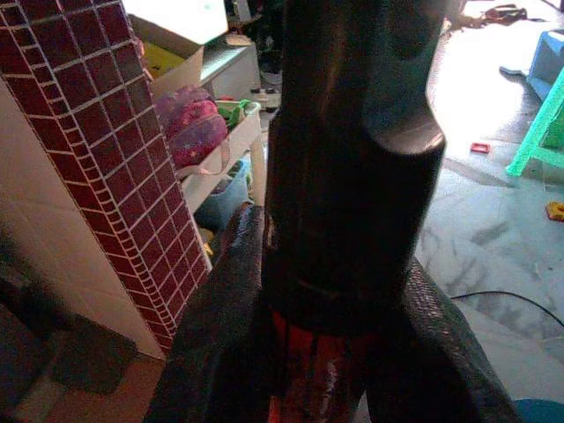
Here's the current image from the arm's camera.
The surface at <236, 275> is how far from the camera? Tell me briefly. Maybe 66 mm.
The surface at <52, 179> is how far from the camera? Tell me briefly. Maybe 487 mm.
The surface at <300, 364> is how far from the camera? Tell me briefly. Maybe 65 mm.
